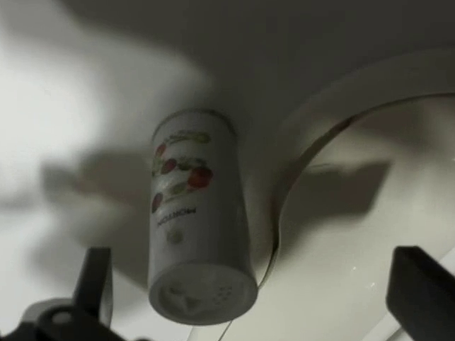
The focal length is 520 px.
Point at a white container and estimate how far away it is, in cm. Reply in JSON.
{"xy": [201, 274], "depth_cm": 18.0}
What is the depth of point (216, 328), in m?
0.362
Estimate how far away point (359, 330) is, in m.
0.362
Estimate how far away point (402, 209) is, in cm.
27.6
